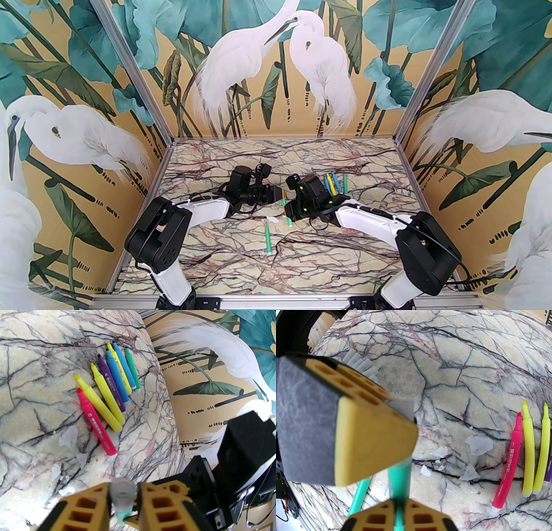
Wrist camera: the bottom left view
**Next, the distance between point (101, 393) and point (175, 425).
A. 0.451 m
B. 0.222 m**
A

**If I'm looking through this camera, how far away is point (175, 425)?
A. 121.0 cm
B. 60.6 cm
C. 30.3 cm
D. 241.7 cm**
B

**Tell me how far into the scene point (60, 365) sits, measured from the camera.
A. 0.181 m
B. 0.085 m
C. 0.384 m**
A

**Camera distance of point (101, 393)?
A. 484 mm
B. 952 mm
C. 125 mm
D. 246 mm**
D

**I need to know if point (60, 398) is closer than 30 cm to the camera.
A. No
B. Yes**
B

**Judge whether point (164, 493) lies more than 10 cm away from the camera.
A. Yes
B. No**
B

